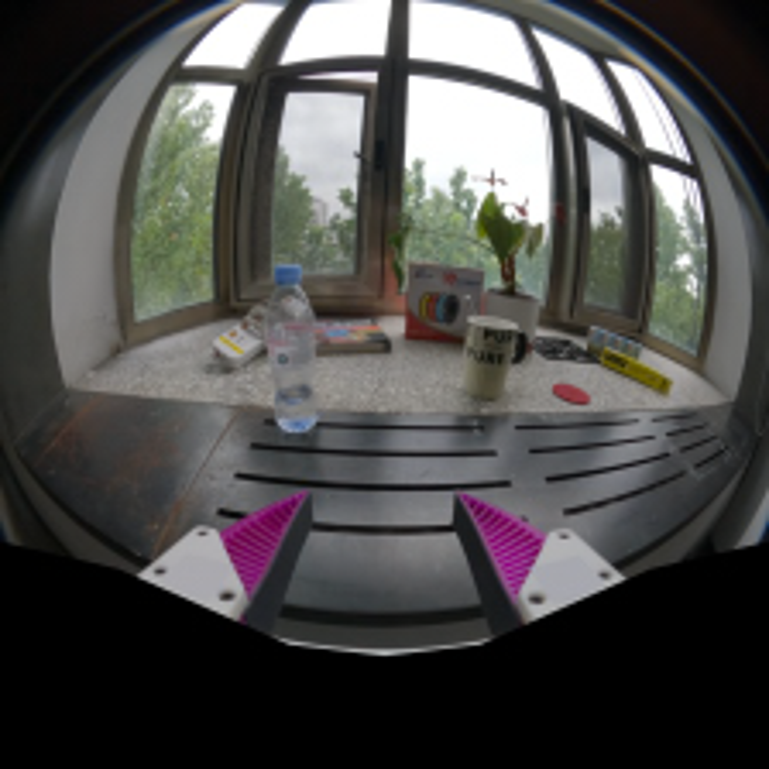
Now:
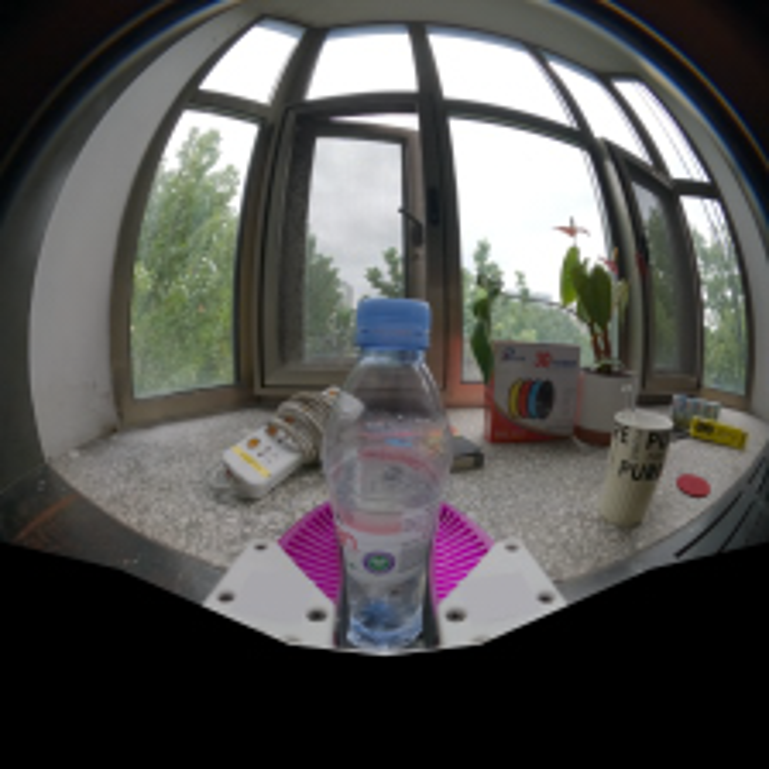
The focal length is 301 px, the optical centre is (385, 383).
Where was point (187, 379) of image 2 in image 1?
[177, 299]
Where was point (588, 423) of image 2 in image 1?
hidden
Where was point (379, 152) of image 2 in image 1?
[343, 104]
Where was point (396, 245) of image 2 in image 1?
[350, 183]
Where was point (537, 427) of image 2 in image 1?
[443, 329]
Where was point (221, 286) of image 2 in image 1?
[203, 221]
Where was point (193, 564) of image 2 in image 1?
[197, 405]
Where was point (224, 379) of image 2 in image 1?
[206, 297]
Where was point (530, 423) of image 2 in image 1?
[437, 326]
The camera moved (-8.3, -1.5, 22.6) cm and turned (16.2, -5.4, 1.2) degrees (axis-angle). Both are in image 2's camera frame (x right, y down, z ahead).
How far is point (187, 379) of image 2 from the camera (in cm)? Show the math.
In image 1: (177, 299)
Lens distortion: too large to triangulate
Estimated depth ≈ 77.1 cm
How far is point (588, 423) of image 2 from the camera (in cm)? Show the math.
In image 1: hidden, so can't triangulate
Estimated depth ≈ 53.5 cm
